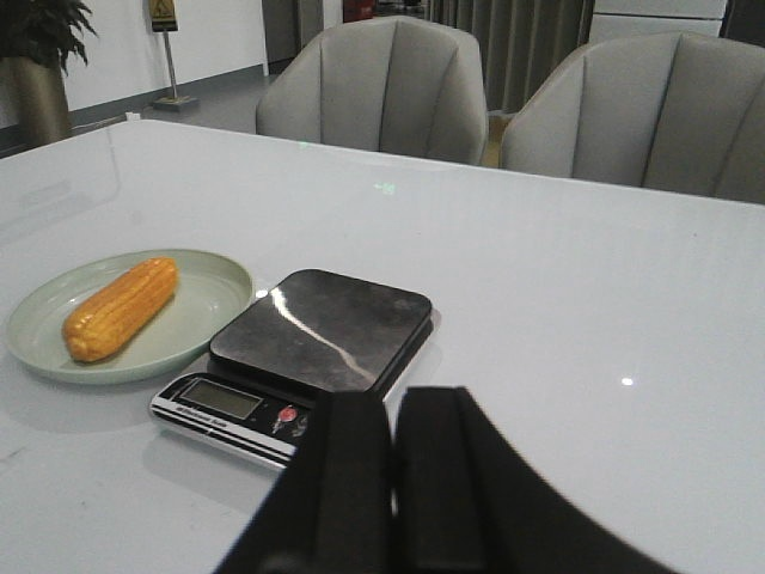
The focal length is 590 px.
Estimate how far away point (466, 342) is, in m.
0.505
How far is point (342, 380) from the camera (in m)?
0.399
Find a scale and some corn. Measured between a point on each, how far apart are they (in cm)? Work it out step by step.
Scale: at (328, 331), depth: about 44.7 cm
Corn: at (108, 319), depth: about 46.0 cm
Difference in the image plane: about 17.2 cm
Depth difference = 46.0 - 44.7 = 1.3 cm
Straight-line distance = sqrt(difference in the image plane^2 + depth difference^2) = sqrt(17.2^2 + 1.3^2) = 17.2 cm
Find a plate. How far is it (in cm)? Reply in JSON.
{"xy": [213, 292], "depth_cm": 55.4}
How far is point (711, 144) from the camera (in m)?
1.001
